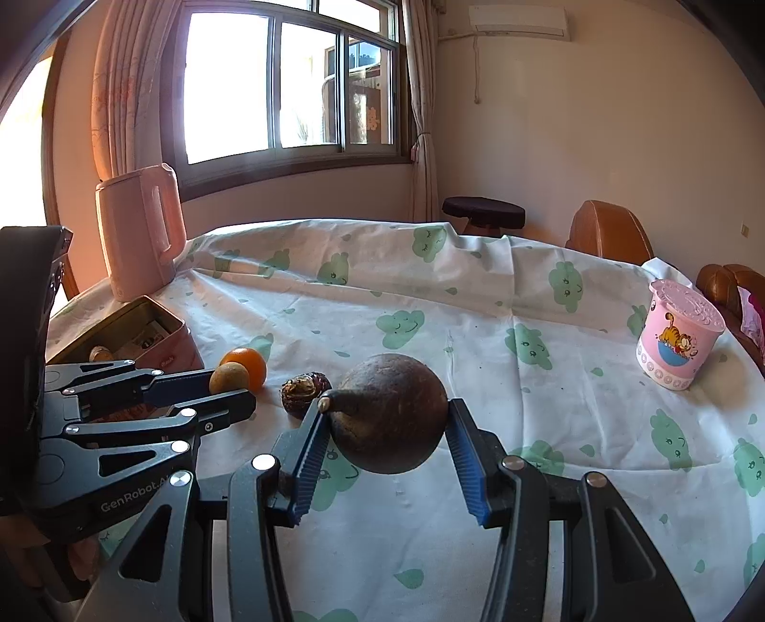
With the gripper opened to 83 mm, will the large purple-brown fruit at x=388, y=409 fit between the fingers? Yep
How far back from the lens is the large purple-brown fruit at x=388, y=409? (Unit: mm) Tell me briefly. Depth: 95 mm.
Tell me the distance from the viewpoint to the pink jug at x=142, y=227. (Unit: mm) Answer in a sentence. The pink jug at x=142, y=227 sits about 327 mm away.
